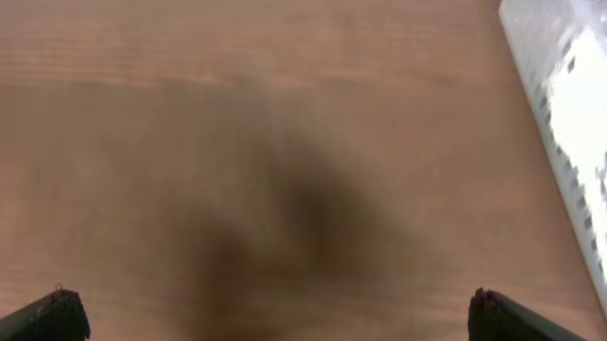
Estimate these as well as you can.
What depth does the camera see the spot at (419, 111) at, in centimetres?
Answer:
Roughly 32.6 cm.
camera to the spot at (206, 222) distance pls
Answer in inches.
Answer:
The depth is 10.8 in.
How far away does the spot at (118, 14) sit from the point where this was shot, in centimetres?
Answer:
Close to 36.8 cm.
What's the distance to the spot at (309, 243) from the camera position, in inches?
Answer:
It's roughly 10.7 in from the lens.
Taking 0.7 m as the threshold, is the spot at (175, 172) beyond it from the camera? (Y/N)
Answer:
N.
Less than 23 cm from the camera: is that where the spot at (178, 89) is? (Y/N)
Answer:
N.
